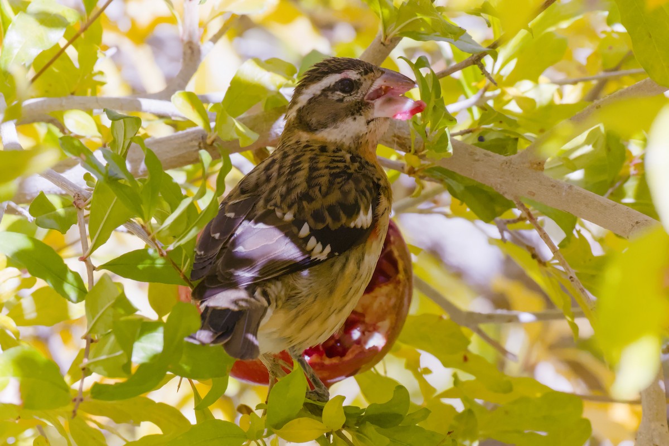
Q: how far apart the bird seen at (304, 221) and the pomegranate seen at (358, 325)
Report lengths in metres. No need to be exact. Number only.
A: 0.06
Q: Is the breadth of the bird smaller than 0.2 m?
A: yes
Q: Determine whether the pomegranate is wider than 0.042 m.
A: yes
Q: I want to know how far the bird is from the camera. Report lengths in metres. No need to be exact. Number only.
A: 0.44
